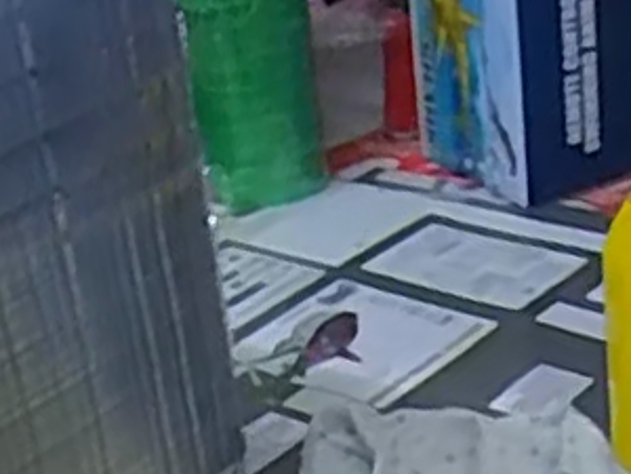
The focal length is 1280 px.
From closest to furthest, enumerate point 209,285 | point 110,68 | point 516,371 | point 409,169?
point 110,68 < point 209,285 < point 516,371 < point 409,169

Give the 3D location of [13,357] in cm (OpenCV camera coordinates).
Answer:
(-11.0, 4.4, 46.3)

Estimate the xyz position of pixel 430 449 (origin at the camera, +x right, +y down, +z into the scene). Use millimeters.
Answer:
(58, 107, 646)

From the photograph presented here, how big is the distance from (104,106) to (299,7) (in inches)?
21.15

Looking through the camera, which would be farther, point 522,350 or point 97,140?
point 522,350

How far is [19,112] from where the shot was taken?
442 millimetres

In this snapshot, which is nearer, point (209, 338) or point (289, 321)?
point (209, 338)

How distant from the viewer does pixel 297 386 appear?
2.506 feet

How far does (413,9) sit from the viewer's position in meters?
1.040

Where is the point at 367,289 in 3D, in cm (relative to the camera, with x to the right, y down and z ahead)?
(3.5, 3.5, 85.9)

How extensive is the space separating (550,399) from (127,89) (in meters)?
0.340

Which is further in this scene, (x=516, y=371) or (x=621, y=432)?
(x=516, y=371)

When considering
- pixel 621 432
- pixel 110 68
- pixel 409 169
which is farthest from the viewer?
pixel 409 169

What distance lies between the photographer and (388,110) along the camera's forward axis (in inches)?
45.52

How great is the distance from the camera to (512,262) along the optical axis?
35.26 inches

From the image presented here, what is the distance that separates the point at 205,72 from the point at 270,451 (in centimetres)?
40.1

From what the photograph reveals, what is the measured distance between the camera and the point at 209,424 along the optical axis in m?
0.556

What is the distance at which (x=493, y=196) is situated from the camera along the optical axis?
99.5 centimetres

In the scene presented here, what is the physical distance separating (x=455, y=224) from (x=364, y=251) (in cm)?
7.9

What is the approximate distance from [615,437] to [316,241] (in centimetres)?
36.5

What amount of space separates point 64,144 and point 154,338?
99 millimetres

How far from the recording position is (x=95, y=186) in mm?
477

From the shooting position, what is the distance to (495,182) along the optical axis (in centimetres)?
100.0
